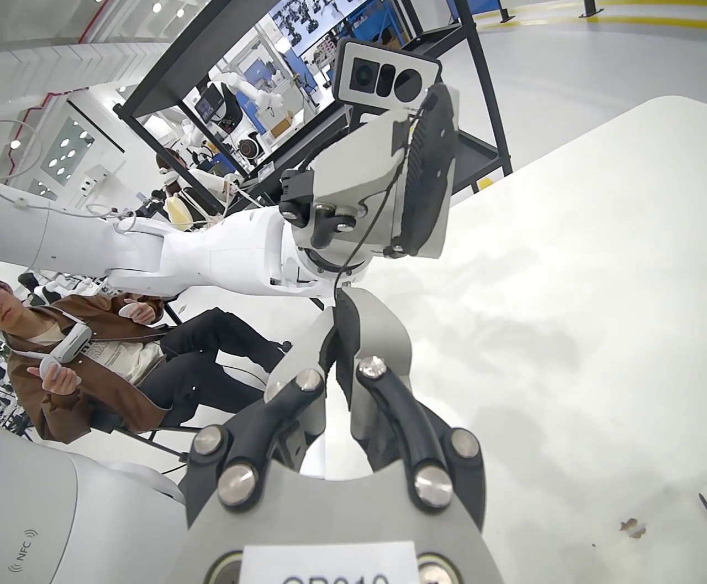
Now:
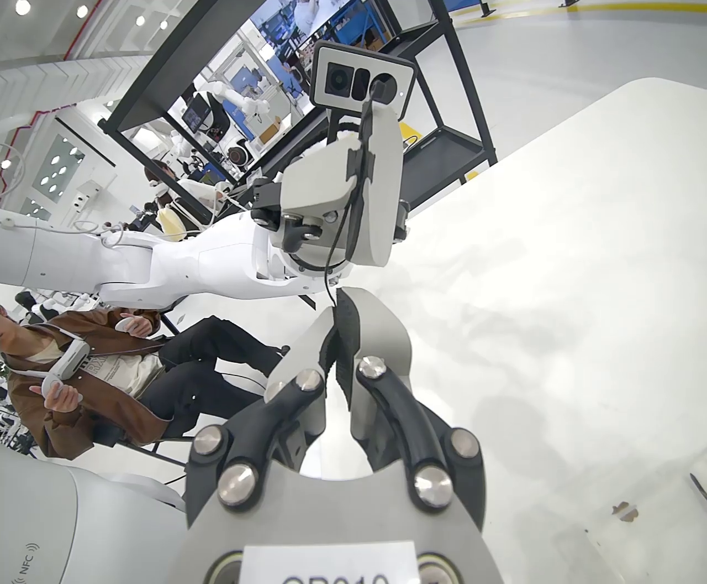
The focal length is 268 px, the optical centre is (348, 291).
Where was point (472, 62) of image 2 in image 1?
[492, 67]
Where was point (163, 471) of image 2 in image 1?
[159, 460]
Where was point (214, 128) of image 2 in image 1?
[226, 119]
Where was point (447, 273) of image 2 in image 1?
[460, 279]
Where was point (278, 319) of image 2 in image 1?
[280, 315]
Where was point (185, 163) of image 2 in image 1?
[195, 153]
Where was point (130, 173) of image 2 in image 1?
[139, 160]
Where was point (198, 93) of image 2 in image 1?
[212, 83]
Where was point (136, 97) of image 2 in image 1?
[153, 83]
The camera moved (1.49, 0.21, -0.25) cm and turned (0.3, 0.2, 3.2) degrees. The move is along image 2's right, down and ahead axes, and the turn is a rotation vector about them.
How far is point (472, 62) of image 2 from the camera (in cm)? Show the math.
Same point in image 1: (492, 67)
Lens distortion: too large to triangulate
Depth ~ 212.3 cm
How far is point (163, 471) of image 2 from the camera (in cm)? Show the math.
Same point in image 1: (159, 460)
Lens distortion: too large to triangulate
Depth ~ 146.6 cm
